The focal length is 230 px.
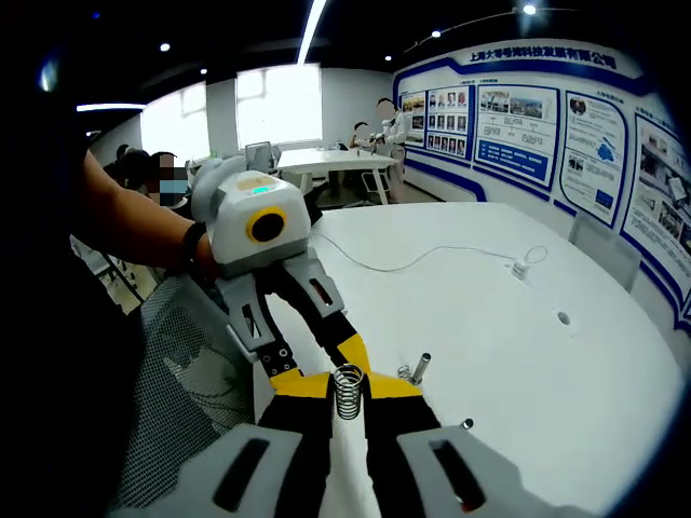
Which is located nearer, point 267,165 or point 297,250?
point 297,250

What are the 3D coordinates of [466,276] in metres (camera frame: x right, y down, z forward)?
(0.258, 0.022, 0.455)

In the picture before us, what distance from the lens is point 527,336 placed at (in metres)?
0.303

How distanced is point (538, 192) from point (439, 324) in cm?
226.8

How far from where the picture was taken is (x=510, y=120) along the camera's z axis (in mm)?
1590

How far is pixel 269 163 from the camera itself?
2.714 meters

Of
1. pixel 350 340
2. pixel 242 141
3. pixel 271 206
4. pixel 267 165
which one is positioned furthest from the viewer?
pixel 242 141

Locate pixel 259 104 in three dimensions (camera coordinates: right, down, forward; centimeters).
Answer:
(-170.2, -308.4, 326.2)

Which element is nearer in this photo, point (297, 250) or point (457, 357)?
point (297, 250)

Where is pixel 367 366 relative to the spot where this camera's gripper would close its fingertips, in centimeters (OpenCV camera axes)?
(0.8, 0.7, 2.1)

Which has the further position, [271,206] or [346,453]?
[346,453]

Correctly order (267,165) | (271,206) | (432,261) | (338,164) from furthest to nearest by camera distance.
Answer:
(267,165) → (338,164) → (432,261) → (271,206)

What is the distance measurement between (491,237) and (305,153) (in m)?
2.865

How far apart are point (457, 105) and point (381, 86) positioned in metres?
2.168

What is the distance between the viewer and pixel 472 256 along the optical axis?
0.525 m

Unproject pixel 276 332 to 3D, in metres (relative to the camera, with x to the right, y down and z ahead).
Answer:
(-0.050, 0.046, 0.148)

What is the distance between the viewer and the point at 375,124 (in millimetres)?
4031

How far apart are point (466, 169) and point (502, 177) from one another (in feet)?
2.088

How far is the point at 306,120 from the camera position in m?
3.693

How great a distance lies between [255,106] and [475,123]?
3.768 metres

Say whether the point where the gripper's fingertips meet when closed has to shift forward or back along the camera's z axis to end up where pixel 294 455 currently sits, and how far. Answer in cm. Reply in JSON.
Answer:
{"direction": "back", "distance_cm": 8.2}

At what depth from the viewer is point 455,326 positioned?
34.1 centimetres

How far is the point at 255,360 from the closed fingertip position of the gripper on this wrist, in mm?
68

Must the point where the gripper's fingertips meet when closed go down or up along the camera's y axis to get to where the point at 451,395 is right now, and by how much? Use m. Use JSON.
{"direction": "down", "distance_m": 0.106}

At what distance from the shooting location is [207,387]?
0.222m

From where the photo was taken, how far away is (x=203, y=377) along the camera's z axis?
226 mm

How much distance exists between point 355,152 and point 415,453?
3017 mm
